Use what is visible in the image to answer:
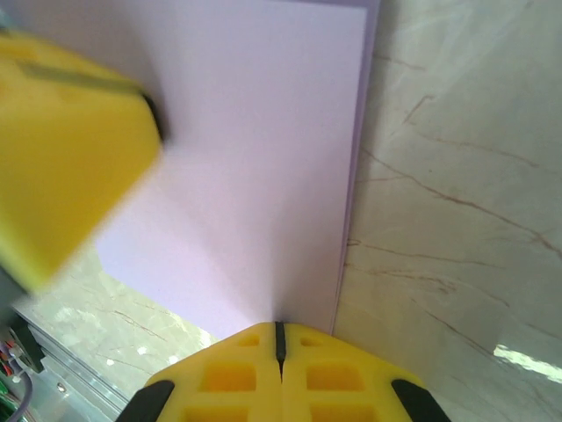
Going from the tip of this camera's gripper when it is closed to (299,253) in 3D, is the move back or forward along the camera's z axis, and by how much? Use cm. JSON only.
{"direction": "back", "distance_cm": 1.7}

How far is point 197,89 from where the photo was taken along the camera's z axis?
0.069 m

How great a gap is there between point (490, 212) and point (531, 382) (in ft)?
0.113

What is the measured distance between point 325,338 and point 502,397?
36mm

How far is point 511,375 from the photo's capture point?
0.204ft

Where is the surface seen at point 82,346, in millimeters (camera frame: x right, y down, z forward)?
(-125, 86, 219)

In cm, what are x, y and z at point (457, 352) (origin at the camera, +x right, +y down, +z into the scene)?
(3.5, 2.7, 6.6)

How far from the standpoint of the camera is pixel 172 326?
13.0 cm

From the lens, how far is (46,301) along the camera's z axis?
214 mm

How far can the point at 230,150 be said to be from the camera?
73mm

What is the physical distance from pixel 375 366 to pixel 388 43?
0.187 ft

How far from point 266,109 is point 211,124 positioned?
0.58 inches

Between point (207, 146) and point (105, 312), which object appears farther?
point (105, 312)

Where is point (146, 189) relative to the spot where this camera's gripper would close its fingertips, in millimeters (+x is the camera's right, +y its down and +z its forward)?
(-38, -41, 3)

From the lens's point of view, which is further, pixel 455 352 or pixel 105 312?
pixel 105 312

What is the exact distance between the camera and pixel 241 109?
6.6 centimetres

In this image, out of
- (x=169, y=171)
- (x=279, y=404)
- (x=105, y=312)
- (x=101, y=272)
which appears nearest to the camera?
(x=279, y=404)

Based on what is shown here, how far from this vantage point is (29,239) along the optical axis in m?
0.057

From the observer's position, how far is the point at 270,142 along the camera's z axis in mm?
66

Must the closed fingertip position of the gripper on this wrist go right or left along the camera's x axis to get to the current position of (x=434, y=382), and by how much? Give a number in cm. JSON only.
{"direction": "right", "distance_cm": 3.2}

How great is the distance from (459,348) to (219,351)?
4.8 centimetres

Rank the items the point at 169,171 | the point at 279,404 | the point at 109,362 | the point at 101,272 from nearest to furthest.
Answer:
the point at 279,404 < the point at 169,171 < the point at 101,272 < the point at 109,362

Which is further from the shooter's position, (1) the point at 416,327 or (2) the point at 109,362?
(2) the point at 109,362

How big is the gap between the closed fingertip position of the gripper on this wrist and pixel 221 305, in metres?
0.022

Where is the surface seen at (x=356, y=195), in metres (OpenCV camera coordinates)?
(0.014, -0.003, 0.062)

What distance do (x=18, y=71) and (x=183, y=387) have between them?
6.4 centimetres

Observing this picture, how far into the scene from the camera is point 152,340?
0.148 m
